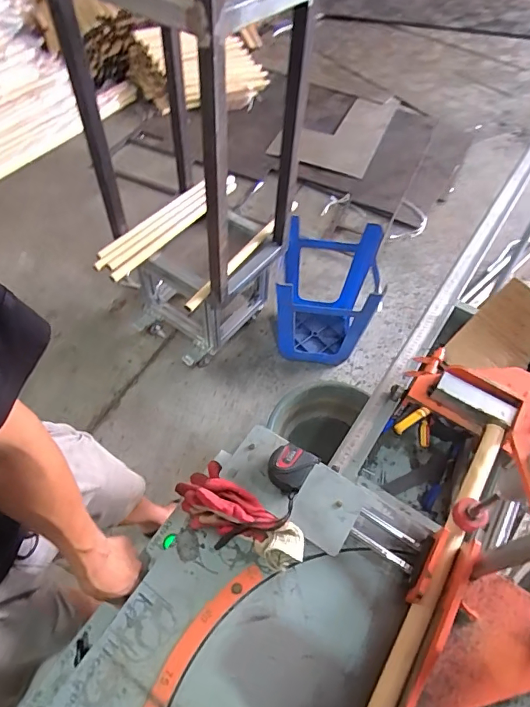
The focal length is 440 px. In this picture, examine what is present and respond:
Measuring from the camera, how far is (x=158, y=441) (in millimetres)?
1489

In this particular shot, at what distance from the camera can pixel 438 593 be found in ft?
1.935

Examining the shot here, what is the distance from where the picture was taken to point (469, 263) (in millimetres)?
1084

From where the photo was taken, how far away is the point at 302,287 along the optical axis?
1.938 metres

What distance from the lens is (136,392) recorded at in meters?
1.599

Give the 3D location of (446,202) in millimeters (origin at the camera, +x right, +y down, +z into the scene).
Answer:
(976, -810, 2381)

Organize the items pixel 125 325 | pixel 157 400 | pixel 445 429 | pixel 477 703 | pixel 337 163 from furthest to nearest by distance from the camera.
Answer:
pixel 337 163 > pixel 125 325 > pixel 157 400 > pixel 445 429 > pixel 477 703

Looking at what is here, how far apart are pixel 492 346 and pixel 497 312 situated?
0.077 metres

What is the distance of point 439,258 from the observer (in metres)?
2.019

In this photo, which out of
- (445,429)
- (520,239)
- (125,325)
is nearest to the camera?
(445,429)

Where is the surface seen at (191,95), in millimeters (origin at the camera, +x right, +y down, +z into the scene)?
(-194, -679, 1165)

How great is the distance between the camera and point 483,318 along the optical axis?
984 millimetres

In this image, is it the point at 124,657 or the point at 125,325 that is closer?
the point at 124,657

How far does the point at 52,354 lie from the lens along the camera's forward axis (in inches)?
66.49

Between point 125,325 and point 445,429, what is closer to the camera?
point 445,429

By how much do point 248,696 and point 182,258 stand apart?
1.267 meters

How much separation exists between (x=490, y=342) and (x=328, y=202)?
4.784 ft

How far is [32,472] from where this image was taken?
41.7 cm

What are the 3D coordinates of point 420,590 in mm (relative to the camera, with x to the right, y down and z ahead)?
(201, 308, 573)

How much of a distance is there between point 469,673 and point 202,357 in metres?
1.229

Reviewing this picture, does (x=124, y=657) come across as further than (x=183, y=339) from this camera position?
No

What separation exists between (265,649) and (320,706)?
0.087 metres

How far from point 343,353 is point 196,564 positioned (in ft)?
3.619
